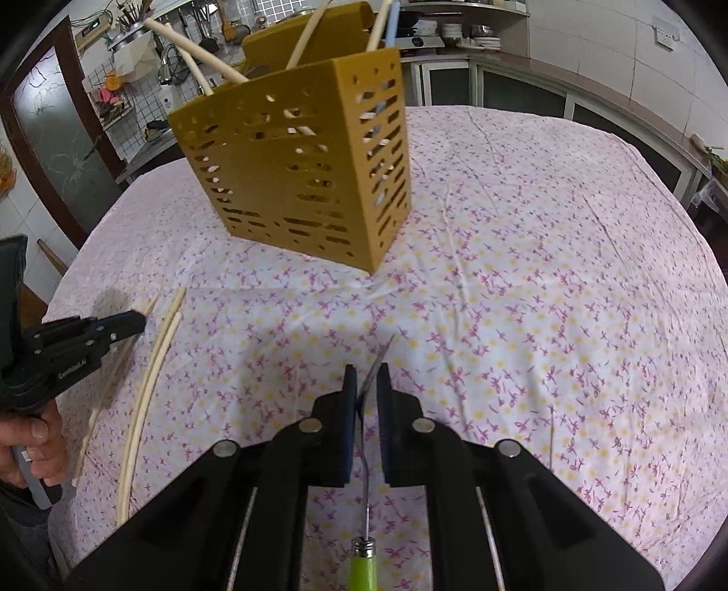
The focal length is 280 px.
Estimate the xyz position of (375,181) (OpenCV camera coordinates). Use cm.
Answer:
(0.6, -6.5, 14.6)

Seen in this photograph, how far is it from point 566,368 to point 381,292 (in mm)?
121

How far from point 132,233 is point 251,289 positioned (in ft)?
0.97

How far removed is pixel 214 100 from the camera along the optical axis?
11.3 cm

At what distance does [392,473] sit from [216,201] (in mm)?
231

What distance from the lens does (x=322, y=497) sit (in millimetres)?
110

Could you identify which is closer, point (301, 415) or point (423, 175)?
point (301, 415)

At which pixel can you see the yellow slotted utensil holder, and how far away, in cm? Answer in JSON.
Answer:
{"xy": [296, 177], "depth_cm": 14.4}

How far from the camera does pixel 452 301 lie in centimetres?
15.9

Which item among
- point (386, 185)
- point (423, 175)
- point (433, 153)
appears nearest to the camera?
point (386, 185)

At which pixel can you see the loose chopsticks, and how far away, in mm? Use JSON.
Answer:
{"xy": [150, 377], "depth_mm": 161}

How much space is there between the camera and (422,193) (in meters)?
0.22

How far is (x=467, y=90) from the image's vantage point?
101.0 cm

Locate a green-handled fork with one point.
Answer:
[364,562]

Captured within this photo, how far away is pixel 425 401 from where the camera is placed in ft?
0.43

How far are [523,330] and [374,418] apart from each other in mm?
95

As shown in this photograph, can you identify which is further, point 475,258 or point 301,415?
point 475,258

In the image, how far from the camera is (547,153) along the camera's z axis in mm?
243

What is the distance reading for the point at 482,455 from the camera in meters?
0.07

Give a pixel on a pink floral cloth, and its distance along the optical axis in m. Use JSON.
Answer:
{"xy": [523, 282], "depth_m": 0.157}

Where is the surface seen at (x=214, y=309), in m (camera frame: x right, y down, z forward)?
(-0.110, 0.008, 0.186)
